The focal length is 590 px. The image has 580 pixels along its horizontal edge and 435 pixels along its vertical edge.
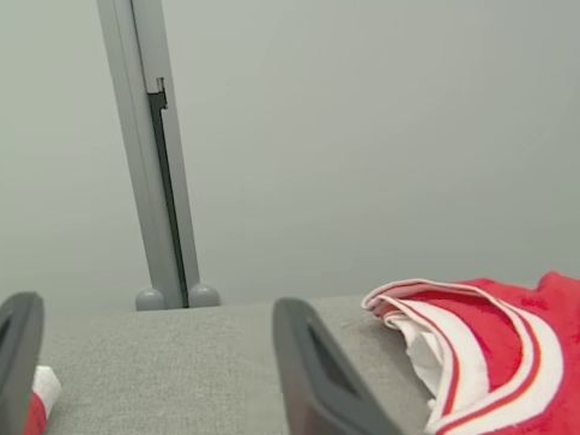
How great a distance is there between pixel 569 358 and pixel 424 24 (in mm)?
428

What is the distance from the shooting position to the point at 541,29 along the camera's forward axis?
2.150ft

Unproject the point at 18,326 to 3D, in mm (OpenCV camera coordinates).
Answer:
(-43, 17, 86)

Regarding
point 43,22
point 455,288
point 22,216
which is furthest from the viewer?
point 22,216

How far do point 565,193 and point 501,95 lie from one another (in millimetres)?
136

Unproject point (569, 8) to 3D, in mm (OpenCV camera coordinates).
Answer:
(263, -199, 649)

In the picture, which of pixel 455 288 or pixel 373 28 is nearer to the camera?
pixel 455 288

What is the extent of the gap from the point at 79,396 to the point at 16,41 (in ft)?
1.511

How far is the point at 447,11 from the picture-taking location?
2.110 feet

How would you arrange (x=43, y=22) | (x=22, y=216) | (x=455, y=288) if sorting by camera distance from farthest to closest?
(x=22, y=216) > (x=43, y=22) > (x=455, y=288)

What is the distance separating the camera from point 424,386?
1.078ft

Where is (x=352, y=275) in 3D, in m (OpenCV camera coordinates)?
(0.074, 0.070, 0.747)

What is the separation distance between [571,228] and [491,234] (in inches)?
3.28

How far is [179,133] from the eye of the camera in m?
0.674

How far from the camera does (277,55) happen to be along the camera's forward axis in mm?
649

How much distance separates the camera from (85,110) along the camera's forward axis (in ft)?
2.151

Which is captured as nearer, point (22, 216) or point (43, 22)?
point (43, 22)

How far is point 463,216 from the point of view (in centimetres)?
72.3

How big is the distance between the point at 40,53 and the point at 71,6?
2.43 inches

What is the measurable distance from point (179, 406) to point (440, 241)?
1.589 feet

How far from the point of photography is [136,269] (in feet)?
2.391

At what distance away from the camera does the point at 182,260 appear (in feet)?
2.427
